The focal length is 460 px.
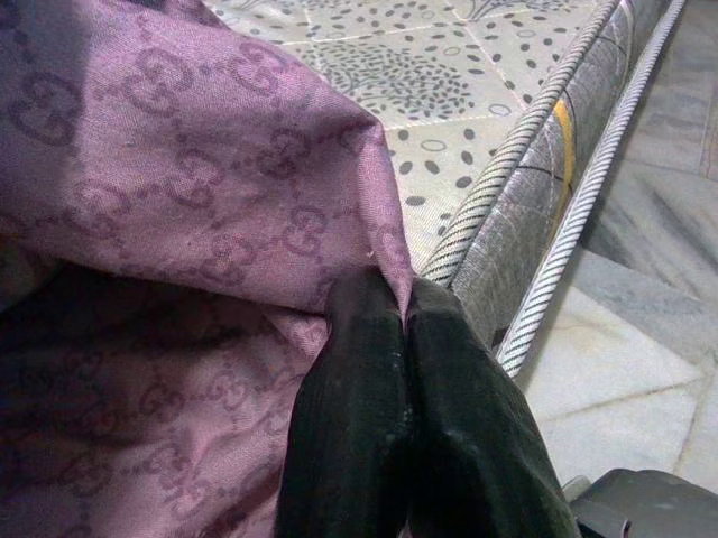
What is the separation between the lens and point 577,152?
25.6 cm

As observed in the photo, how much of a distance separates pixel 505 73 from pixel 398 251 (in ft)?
0.70

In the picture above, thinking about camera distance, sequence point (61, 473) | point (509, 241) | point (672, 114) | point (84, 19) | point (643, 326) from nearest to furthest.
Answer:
point (84, 19) < point (61, 473) < point (509, 241) < point (643, 326) < point (672, 114)

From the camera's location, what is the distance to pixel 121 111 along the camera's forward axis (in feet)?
0.26

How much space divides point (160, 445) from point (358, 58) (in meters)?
0.24

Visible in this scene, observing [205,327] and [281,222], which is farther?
[205,327]

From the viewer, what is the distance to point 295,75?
0.281 feet

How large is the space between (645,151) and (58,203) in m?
0.99

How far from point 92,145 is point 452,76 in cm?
21.9

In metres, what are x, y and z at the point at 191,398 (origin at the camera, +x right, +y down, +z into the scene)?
(-0.042, 0.032, 0.110)

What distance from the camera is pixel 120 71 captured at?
0.08 meters

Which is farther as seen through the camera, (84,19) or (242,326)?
(242,326)

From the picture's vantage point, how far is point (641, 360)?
2.066 feet

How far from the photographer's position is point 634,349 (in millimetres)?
638

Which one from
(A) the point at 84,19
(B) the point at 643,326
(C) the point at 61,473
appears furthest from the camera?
(B) the point at 643,326

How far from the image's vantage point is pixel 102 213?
0.264 ft

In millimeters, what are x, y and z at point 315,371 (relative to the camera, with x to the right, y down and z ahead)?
(-7, 15, 66)

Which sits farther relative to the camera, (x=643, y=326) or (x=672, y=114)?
(x=672, y=114)

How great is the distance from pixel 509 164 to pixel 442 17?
155 millimetres

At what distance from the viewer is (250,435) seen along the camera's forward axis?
4.01 inches

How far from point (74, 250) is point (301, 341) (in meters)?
0.05

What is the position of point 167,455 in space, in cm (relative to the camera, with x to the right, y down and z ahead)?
(-4.5, 4.3, 10.3)

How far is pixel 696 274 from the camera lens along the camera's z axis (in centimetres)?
71.7
